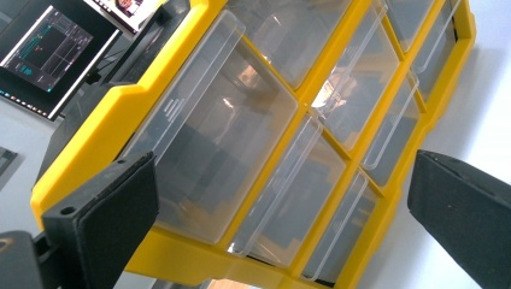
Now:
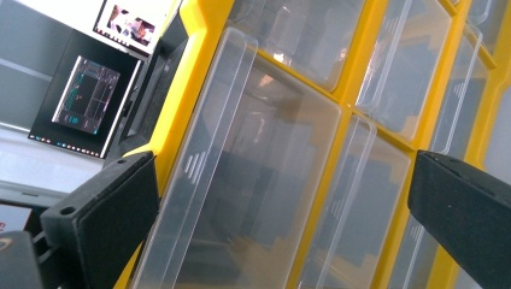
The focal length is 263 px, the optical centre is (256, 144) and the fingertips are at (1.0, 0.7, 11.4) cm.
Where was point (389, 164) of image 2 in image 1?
[329, 165]
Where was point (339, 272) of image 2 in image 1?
[266, 248]
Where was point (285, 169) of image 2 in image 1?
[241, 146]
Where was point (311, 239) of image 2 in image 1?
[249, 206]
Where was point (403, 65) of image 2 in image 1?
[358, 90]
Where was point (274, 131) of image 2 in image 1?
[237, 114]
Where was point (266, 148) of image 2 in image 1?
[228, 127]
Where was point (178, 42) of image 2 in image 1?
[177, 13]
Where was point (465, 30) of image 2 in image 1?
[408, 75]
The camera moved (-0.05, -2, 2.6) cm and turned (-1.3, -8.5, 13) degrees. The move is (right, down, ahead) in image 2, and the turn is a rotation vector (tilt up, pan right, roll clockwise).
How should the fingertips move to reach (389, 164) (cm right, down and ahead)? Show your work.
Match in image 1: (329, 165)
Lens distortion: small
Without the rotation = (329, 165) rotated by (1.3, 8.5, -13) degrees = (375, 138)
Disparity in y = 138 − 164 = -26 px
Pixels from centre = 138 − 144 = -6 px
Depth = (focal length × move down − pixels from centre × move ahead) / disparity = (263 × (-2) − (-6) × 2.6) / (-26) = (-526 − (-15.6)) / (-26) = -510.4 / (-26) = 19.6 cm
Right of the camera = (x − centre x) × depth / focal length = (389 − 256) × 19.6 / 263 = 9.9 cm
Down from the camera = (y − centre y) × depth / focal length = (164 − 144) × 19.6 / 263 = 1.5 cm
Offset = (right, down, depth) − fingertips = (9.9, 1.5, 19.6) − (1.0, 0.7, 11.4) = (8.9, 0.8, 8.2) cm
Would the fingertips close on that exact spot? no
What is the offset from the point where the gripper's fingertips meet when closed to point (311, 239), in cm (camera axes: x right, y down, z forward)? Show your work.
Match in image 1: (249, 206)
Lens distortion: small
Without the rotation = (249, 206) rotated by (1.3, 8.5, -13) degrees = (301, 196)
Disparity in y = 196 − 239 = -43 px
Pixels from centre = 196 − 144 = 52 px
Depth = (focal length × move down − pixels from centre × move ahead) / disparity = (263 × (-2) − 52 × 2.6) / (-43) = (-526 − 135.2) / (-43) = -661.2 / (-43) = 15.4 cm
Right of the camera = (x − centre x) × depth / focal length = (311 − 256) × 15.4 / 263 = 3.2 cm
Down from the camera = (y − centre y) × depth / focal length = (239 − 144) × 15.4 / 263 = 5.6 cm
Offset = (right, down, depth) − fingertips = (3.2, 5.6, 15.4) − (1.0, 0.7, 11.4) = (2.2, 4.9, 4.0) cm
Would the fingertips close on that exact spot? no
